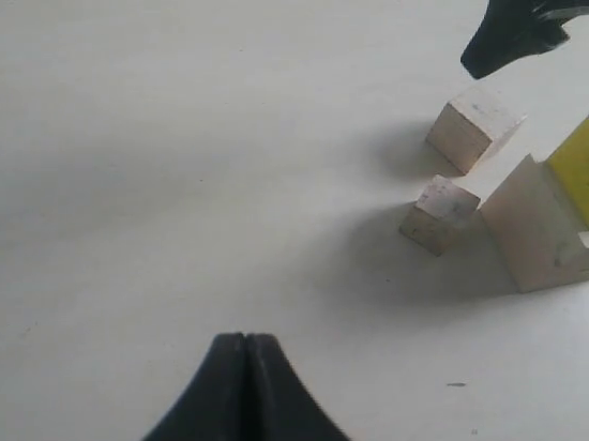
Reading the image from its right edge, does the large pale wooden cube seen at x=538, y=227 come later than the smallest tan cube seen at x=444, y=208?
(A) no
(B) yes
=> A
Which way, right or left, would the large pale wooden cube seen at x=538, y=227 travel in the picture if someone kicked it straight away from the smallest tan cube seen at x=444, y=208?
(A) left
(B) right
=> B
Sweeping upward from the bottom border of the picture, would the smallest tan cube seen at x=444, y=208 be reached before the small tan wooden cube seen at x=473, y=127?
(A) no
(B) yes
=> B
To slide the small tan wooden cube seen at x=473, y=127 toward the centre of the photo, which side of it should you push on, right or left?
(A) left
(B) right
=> B
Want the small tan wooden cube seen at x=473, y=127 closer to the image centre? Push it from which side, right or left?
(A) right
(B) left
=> A
